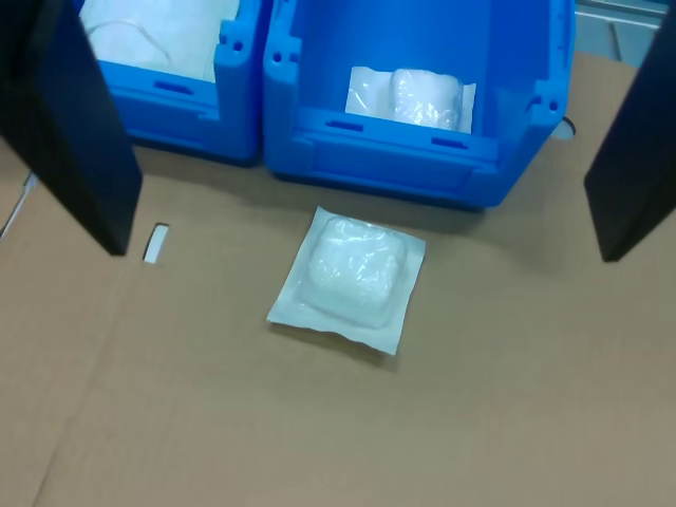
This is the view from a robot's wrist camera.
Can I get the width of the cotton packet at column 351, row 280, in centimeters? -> 6.9
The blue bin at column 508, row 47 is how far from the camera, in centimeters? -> 41.2
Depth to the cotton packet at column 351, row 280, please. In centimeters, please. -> 34.9
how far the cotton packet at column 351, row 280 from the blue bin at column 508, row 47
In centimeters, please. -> 18.6
